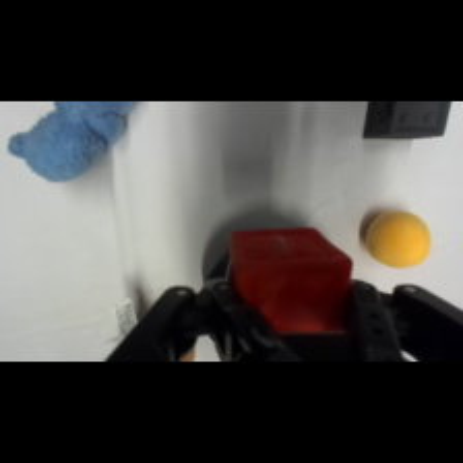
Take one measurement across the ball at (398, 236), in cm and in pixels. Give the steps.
Physical size ~ 5.9 cm
Opposite edges: (392, 264), (404, 214)
Apparent size = sqrt((404 - 392)**2 + (264 - 214)**2) = 51 px
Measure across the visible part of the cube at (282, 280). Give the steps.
Physical size ~ 6.0 cm
Opposite edges: (233, 283), (351, 278)
Apparent size = sqrt((351 - 233)**2 + (283 - 278)**2) = 118 px
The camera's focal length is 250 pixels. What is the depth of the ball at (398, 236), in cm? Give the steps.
Distance from the camera = focal length * physical size / apparent size = 250 * 5.9 / 51 = 28.9 cm
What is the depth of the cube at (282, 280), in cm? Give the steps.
Distance from the camera = focal length * physical size / apparent size = 250 * 6.0 / 118 = 12.7 cm
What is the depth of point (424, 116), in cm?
24.8
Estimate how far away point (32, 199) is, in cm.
31.3
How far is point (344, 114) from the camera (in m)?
0.293
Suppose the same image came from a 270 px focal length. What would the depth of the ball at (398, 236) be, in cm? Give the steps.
Distance from the camera = focal length * physical size / apparent size = 270 * 5.9 / 51 = 31.2 cm
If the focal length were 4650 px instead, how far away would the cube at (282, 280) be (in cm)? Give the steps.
Distance from the camera = focal length * physical size / apparent size = 4650 * 6.0 / 118 = 236.4 cm
